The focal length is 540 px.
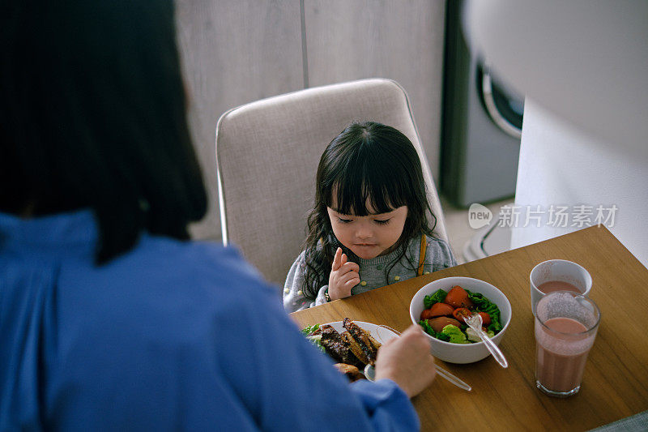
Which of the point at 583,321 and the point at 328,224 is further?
the point at 328,224

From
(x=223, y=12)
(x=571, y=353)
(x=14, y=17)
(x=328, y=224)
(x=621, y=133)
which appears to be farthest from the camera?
(x=223, y=12)

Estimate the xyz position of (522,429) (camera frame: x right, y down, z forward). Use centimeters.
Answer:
(30, 32, 82)

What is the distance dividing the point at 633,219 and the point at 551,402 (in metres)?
0.71

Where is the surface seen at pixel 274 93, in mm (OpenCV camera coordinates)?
(-217, -533, 2367)

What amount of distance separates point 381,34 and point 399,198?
4.59 feet

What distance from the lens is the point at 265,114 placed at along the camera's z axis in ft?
4.49

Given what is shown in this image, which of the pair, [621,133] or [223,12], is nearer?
[621,133]

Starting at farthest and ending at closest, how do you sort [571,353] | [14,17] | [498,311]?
[498,311] > [571,353] > [14,17]

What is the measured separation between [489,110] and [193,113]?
210 centimetres

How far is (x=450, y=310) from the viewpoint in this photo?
98 centimetres

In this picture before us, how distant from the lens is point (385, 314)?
1049 millimetres

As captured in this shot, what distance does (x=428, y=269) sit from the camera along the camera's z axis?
1344 mm

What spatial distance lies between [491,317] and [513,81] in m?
0.77

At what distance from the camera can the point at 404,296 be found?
3.55 ft

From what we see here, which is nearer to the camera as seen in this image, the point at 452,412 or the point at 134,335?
the point at 134,335

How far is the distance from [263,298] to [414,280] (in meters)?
0.67

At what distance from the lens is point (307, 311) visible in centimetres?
107

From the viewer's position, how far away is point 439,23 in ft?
7.89

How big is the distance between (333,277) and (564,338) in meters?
0.49

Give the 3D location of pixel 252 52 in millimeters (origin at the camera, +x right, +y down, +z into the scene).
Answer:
(-297, -679, 2252)

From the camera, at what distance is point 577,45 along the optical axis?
260mm

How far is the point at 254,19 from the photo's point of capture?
220 centimetres
